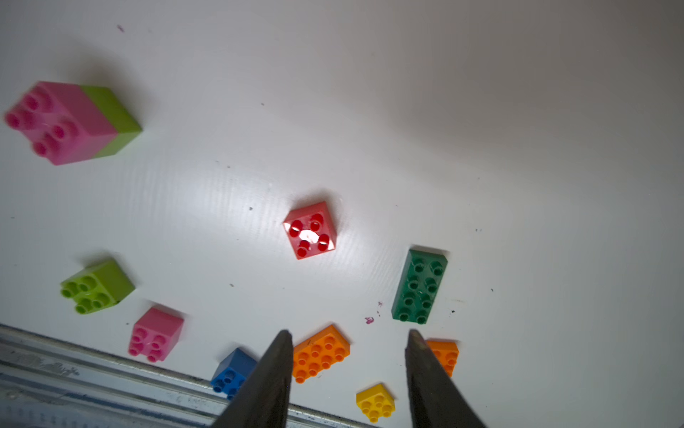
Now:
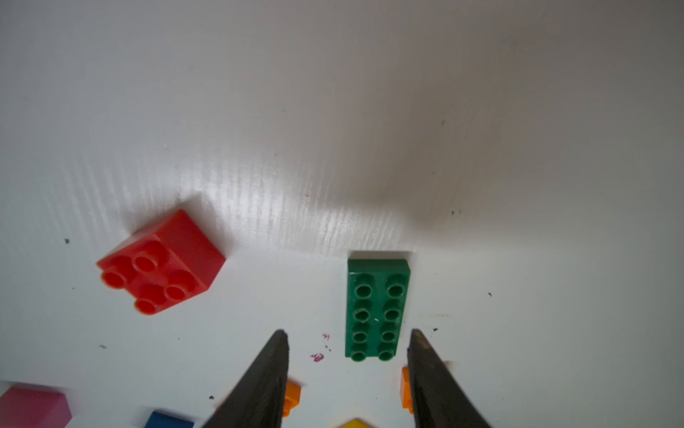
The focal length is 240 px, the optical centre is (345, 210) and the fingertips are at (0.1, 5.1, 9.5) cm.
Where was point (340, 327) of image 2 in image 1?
[392, 298]
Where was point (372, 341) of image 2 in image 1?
[414, 308]
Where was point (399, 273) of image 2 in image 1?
[440, 262]
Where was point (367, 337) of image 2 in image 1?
[413, 303]
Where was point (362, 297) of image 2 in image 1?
[416, 273]
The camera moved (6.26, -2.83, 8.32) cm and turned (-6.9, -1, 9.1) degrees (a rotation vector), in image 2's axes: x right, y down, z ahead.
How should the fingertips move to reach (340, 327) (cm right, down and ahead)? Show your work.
In image 1: (392, 298)
Lens distortion: small
Without the rotation = (392, 298) rotated by (6.9, 1, -9.1) degrees = (405, 258)
Shift in y = 258 − 327 = -69 px
Pixels from centre = 258 − 210 = 48 px
Depth = (focal length × move down − pixels from centre × move ahead) ÷ shift = (240 × (-2.83) − 48 × 8.32) ÷ (-69) = (-679.2 − 399.36) ÷ (-69) = -1078.56 ÷ (-69) = 15.6 cm
Right of the camera ≈ -0.3 cm
Down from the camera ≈ 7.1 cm
From the fingertips = (right, down, depth) − fingertips = (-0.3, 7.1, 15.6) − (0.1, 5.1, 9.5) = (-0.4, 2.0, 6.1) cm
Between the fingers? no
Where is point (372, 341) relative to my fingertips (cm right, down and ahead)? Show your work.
In image 1: (414, 308)
Lens distortion: small
Without the rotation = (414, 308) rotated by (6.9, 1, -9.1) degrees = (428, 264)
Shift in y = 264 − 341 = -77 px
Pixels from centre = 264 − 210 = 54 px
Depth = (focal length × move down − pixels from centre × move ahead) ÷ shift = (240 × (-2.83) − 54 × 8.32) ÷ (-77) = (-679.2 − 449.28) ÷ (-77) = -1128.48 ÷ (-77) = 14.7 cm
Right of the camera ≈ 1.7 cm
Down from the camera ≈ 7.5 cm
From the fingertips = (right, down, depth) − fingertips = (1.7, 7.5, 14.7) − (0.1, 5.1, 9.5) = (1.6, 2.4, 5.2) cm
Between the fingers? no
